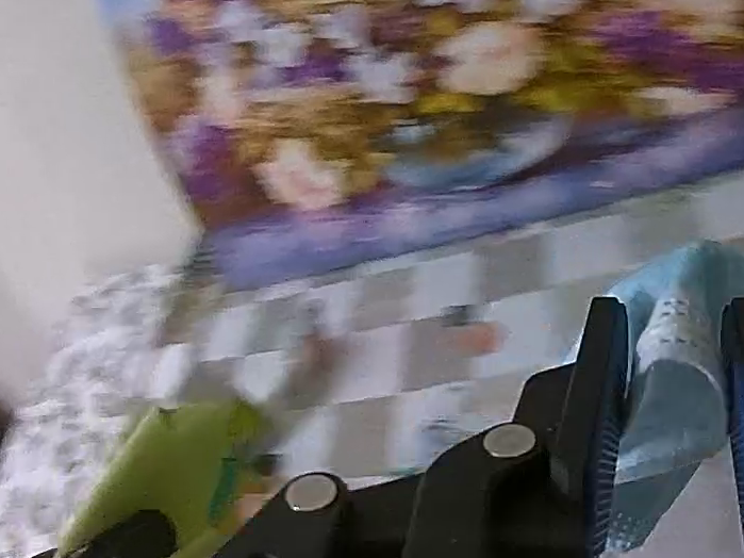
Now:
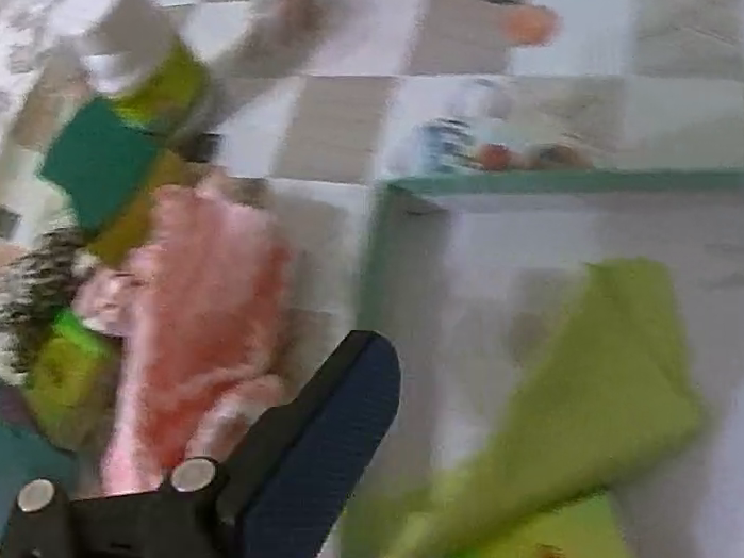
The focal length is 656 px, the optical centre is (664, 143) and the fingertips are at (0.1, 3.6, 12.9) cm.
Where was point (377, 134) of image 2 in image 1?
[388, 438]
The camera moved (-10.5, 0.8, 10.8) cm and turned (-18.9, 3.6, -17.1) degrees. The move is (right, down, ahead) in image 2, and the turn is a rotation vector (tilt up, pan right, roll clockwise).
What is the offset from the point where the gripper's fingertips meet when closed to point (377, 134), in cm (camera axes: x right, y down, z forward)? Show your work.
In image 1: (388, 438)
Lens distortion: too large to triangulate
Estimated depth: about 31.8 cm
Right of the camera: about -14.9 cm
Down from the camera: about -0.5 cm
Offset = (right, down, depth) - fingertips = (-14.9, -0.5, 31.8) - (0.1, 3.6, 12.9) = (-15.0, -4.1, 18.9) cm
Between the fingers? no
